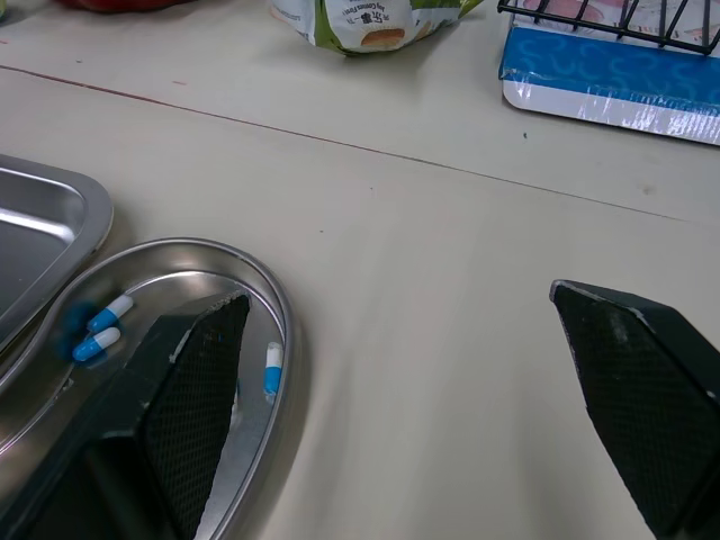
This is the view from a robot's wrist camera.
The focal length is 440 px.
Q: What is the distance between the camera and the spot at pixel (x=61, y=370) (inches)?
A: 7.2 inches
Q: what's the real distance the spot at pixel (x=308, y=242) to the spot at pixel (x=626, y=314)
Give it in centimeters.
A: 18.2 centimeters
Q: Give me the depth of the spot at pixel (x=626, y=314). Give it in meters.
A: 0.075 meters
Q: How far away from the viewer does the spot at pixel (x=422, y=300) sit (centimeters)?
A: 21.6 centimeters
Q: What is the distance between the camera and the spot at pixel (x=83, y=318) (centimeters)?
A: 19.4 centimeters
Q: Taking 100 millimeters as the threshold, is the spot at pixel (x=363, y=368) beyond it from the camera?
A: Yes
